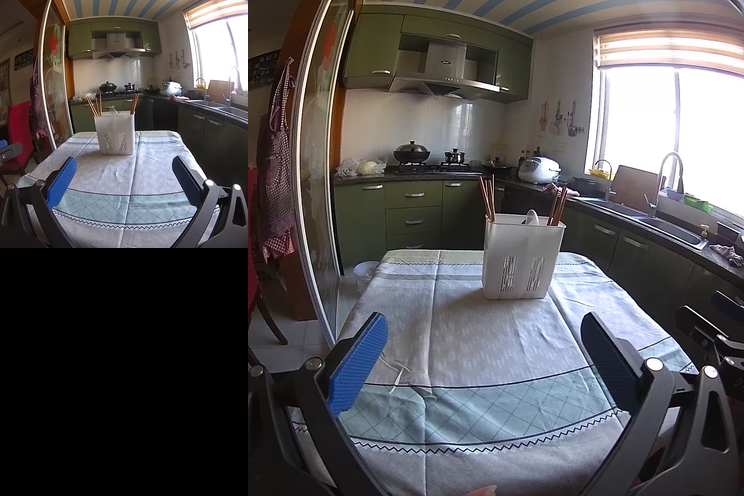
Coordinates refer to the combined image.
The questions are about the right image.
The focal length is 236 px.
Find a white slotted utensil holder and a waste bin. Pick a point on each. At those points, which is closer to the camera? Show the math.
White slotted utensil holder: at (522, 259), depth ≈ 42.6 cm
Waste bin: at (365, 273), depth ≈ 155.8 cm
Depths: 42.6 < 155.8
Closer to the camera: white slotted utensil holder
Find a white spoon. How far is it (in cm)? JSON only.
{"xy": [531, 217], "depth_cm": 45.7}
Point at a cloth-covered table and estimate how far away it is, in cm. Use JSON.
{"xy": [477, 362], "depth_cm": 31.0}
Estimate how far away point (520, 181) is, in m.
1.791
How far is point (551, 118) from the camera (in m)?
1.896
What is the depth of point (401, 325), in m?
0.362
